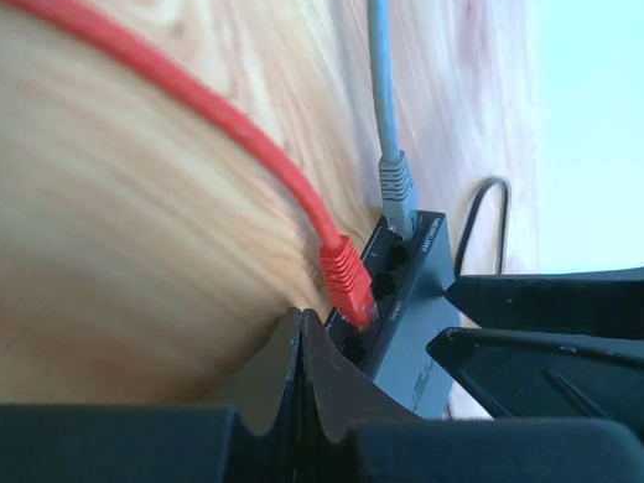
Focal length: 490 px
sensor-to-spot at (254, 55) distance (millimeters): 120
depth to the spot at (578, 167) (millimeters): 588
the red plug near (346, 282) observed depth (millimeters): 149
depth to the spot at (369, 82) (millimeters): 177
more remote of the spot at (171, 53) and the spot at (486, 365): spot at (486, 365)
camera-to-grey plug near (395, 188) distance (millimeters): 171
